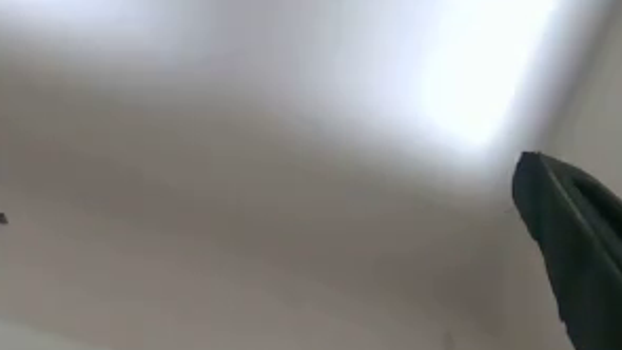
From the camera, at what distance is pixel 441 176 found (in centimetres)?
36.1

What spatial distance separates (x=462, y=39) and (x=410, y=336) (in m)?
0.140

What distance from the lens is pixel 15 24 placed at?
293mm

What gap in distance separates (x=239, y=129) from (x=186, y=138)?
0.084 feet

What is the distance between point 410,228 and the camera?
367mm

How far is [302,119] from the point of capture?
0.337m

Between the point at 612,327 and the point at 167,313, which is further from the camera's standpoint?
the point at 167,313

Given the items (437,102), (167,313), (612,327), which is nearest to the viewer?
(612,327)

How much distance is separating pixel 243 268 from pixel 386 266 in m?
0.091

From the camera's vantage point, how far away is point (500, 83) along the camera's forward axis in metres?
0.349

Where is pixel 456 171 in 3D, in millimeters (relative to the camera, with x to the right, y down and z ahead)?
(71, -1, 361)

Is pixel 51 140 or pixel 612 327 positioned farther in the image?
pixel 51 140

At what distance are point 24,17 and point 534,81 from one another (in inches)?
9.44

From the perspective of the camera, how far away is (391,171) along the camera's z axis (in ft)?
1.166

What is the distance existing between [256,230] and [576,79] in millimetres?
164

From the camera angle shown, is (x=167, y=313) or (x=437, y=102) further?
(x=437, y=102)

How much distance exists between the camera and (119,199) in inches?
12.31

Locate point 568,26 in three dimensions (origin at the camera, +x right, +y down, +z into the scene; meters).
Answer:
(0.117, -0.069, 0.341)

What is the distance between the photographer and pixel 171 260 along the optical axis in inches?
11.19

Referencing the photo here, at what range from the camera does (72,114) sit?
313 millimetres

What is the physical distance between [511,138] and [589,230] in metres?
0.260

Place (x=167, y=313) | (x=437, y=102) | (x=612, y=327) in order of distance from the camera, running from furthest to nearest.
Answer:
(x=437, y=102)
(x=167, y=313)
(x=612, y=327)

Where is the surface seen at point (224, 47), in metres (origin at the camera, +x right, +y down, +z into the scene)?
(-0.040, -0.059, 0.317)
